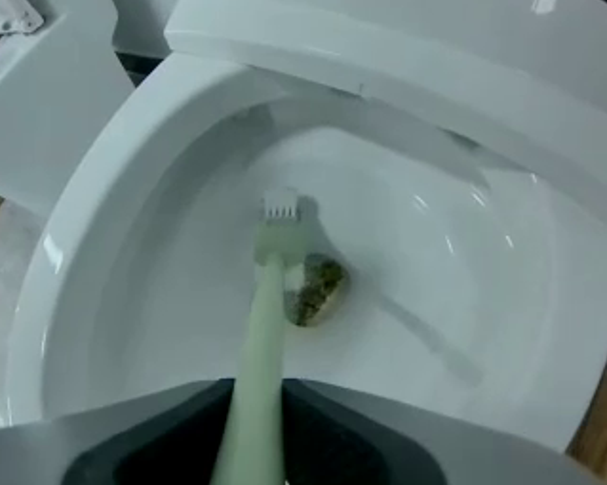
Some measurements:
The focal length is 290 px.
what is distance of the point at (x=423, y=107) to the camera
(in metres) Depth: 0.175 m.
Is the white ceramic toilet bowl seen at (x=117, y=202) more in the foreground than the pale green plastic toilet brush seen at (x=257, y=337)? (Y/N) N
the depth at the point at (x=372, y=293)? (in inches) It's 13.7 in away.
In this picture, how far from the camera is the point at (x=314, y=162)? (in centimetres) 32.0 cm or so.
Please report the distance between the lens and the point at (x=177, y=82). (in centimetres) Maybe 21.2 cm.
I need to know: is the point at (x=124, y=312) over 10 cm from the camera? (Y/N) Y
